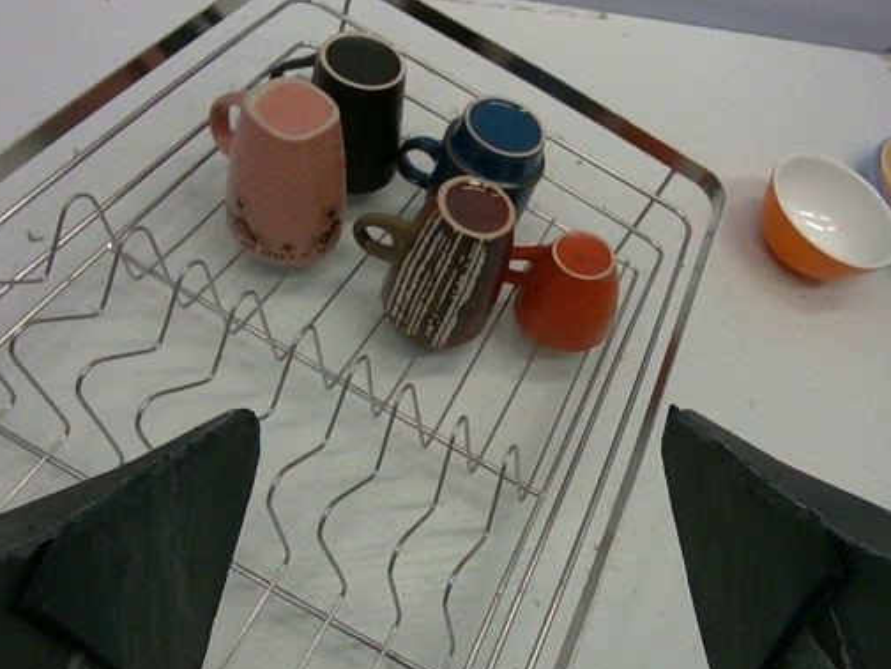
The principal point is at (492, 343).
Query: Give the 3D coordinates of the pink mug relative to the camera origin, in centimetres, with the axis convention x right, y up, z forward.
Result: (-10.5, 8.0, 35.1)
